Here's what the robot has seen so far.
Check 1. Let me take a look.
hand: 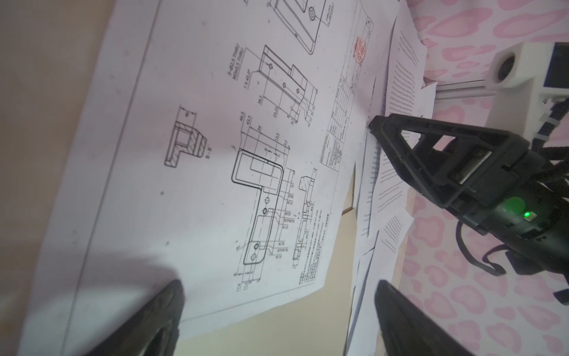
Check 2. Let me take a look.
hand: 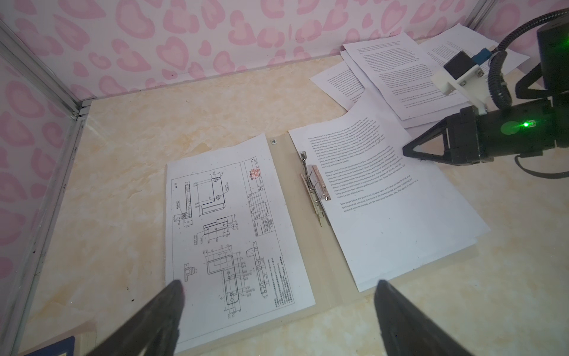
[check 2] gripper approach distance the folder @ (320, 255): 169 millimeters
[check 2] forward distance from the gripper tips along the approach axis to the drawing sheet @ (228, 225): 212 millimeters
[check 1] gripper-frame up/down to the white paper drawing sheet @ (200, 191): 38 millimeters up
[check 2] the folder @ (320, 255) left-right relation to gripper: right
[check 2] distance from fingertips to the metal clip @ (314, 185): 282 millimeters
